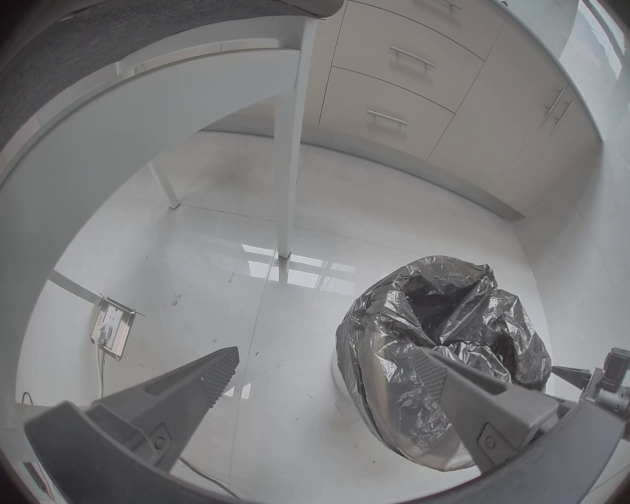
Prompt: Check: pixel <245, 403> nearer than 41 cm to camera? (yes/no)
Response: Yes

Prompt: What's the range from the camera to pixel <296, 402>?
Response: The camera is 28.7 cm from pixel <296, 402>.

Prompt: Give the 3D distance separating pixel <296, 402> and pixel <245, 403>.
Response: 9.4 cm or so.

